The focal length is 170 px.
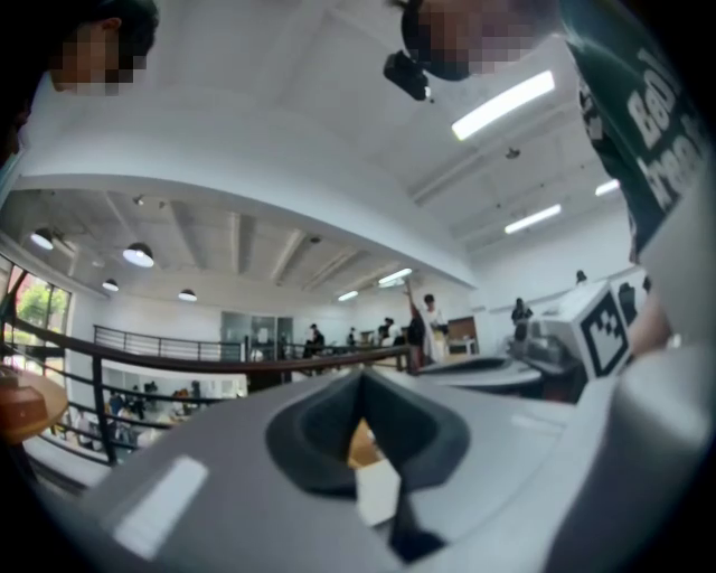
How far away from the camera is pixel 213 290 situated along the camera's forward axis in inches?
196.01

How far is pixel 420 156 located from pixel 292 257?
14.271 ft

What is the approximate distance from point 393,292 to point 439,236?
3.52 m

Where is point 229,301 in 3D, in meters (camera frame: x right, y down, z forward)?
(-4.753, 0.504, 5.328)

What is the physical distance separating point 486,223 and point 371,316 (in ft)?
16.91

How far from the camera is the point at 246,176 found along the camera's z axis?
3.713ft

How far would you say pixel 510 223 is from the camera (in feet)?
10.02

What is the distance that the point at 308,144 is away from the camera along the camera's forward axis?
1.66m

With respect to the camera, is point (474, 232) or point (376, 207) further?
point (474, 232)

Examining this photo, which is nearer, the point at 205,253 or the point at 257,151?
the point at 257,151

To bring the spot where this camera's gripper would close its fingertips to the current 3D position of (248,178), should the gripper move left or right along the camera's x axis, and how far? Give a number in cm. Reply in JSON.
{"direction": "left", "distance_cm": 94.7}

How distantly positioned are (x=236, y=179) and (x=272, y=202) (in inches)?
14.75

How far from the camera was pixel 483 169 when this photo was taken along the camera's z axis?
2149 millimetres

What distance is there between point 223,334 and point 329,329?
13.784 feet

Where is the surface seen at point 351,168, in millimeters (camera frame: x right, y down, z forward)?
(-97, -1656, 2045)

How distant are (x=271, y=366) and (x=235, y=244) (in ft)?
14.19

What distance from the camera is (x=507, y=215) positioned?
9.795ft

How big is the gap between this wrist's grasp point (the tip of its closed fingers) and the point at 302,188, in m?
1.79

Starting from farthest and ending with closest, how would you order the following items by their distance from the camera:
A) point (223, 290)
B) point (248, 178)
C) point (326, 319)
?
point (326, 319), point (223, 290), point (248, 178)

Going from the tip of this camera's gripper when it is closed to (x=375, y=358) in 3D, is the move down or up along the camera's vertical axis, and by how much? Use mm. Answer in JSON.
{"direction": "down", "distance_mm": 611}

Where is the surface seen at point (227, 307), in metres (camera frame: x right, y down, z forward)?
(-4.789, 0.704, 5.237)

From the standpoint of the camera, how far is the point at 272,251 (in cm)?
466.3

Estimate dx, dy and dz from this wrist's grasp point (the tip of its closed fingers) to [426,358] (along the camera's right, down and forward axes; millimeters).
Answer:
(620, 602, 1321)

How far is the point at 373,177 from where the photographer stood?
2303 millimetres

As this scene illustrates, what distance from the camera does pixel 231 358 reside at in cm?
497.1

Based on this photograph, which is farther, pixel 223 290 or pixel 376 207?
pixel 223 290

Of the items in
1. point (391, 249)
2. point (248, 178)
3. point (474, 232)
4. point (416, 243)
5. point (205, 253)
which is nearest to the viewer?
point (248, 178)
